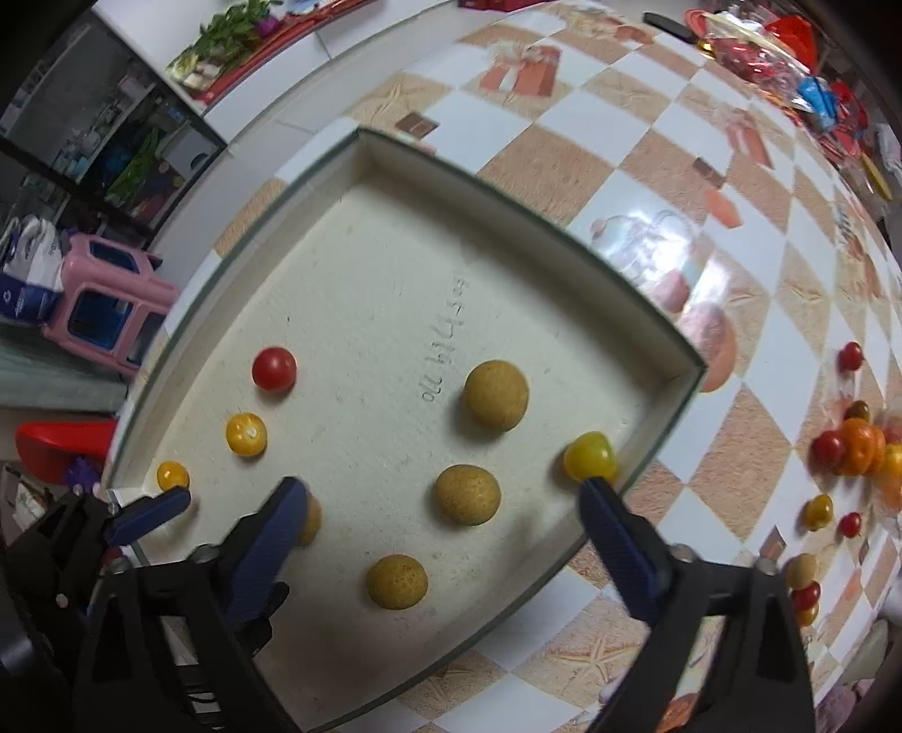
The z-distance from the camera to the tan round fruit at [468, 492] is 12.8 cm.
For the tan round fruit at [468, 492], the width is 2.7 cm.
Along the camera's viewing axis, the red cherry tomato at [274, 370] is 15.0 cm out.
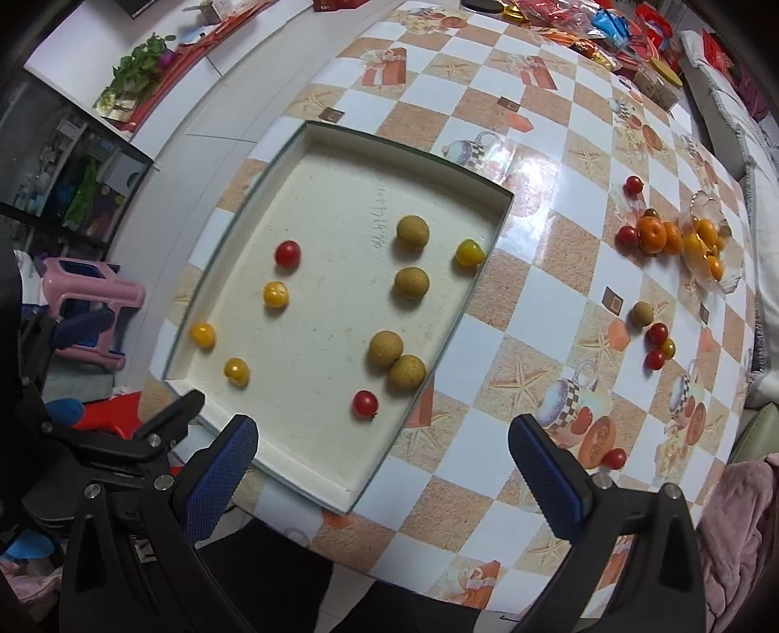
The z-distance from the camera to the red cherry tomato at [287, 251] is 23.6 cm.
Along the camera's viewing axis, the tray is 25.7 cm out.
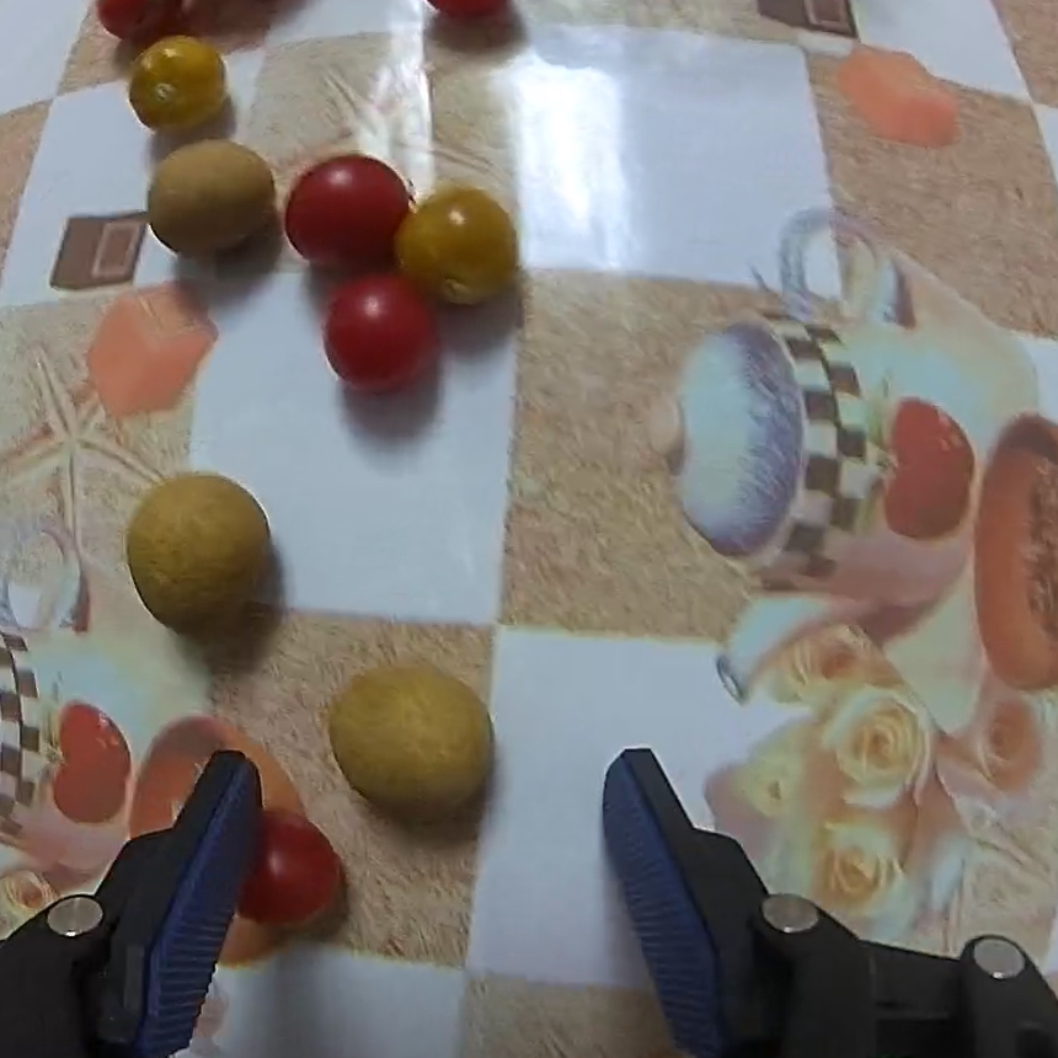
The z-distance from the camera to the tan round fruit at [410, 735] is 11.5 cm.
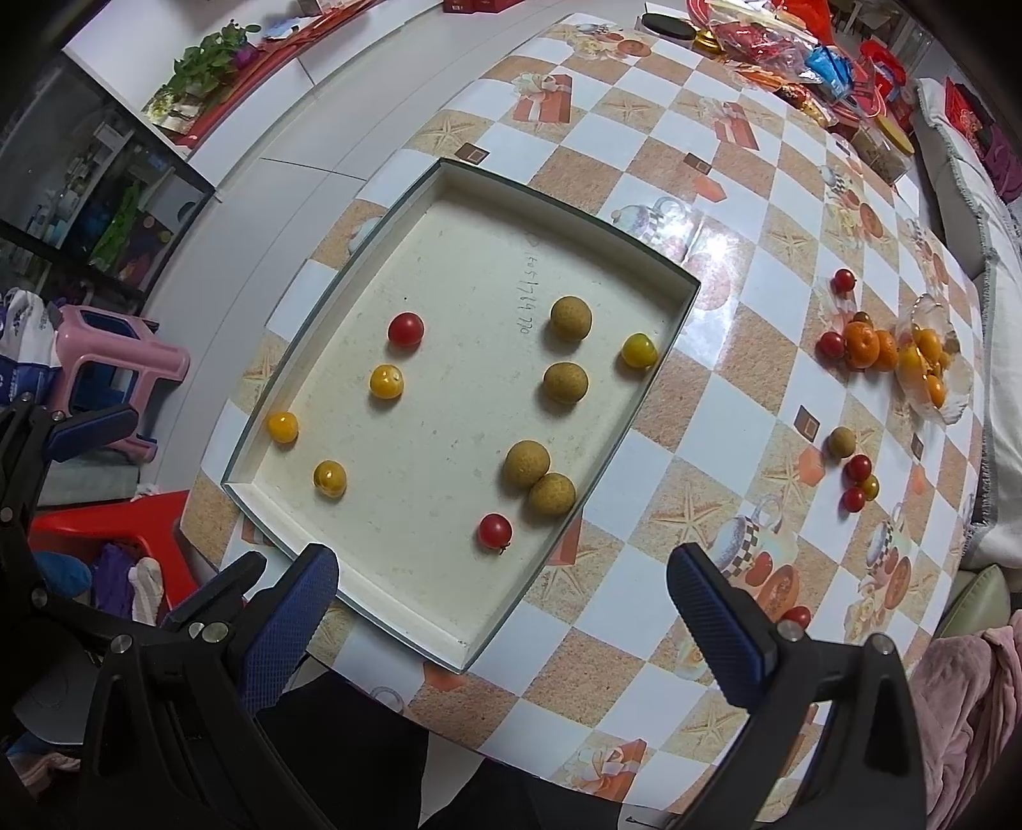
The z-distance from the camera to the red cherry tomato at [406, 329] is 24.1 cm.
